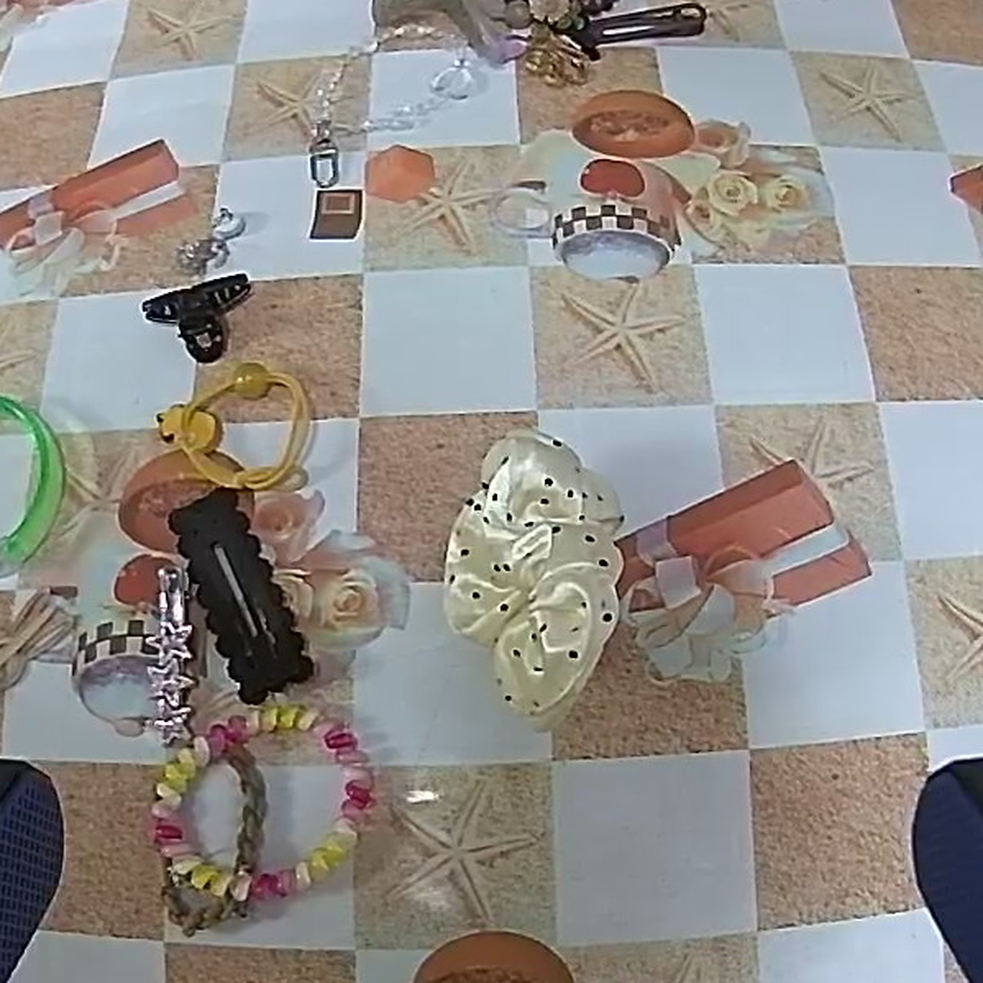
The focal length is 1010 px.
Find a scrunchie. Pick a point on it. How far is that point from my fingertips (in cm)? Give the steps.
Where the fingertips would meet: pixel (493, 763), depth ≈ 12.9 cm
Scrunchie: pixel (532, 544), depth ≈ 29.4 cm
Ahead = object depth − fingertip depth = 29.4 − 12.9 = 16.5 cm
Right of the fingertips ≈ 1.3 cm
Down from the fingertips ≈ -1.9 cm
Distance = √(ahead² + right² + down²) = √(16.5² + 1.3² + (-1.9)²) = 16.7 cm
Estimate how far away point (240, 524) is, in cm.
35.5
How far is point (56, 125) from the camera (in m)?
0.436
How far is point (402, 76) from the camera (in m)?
0.436
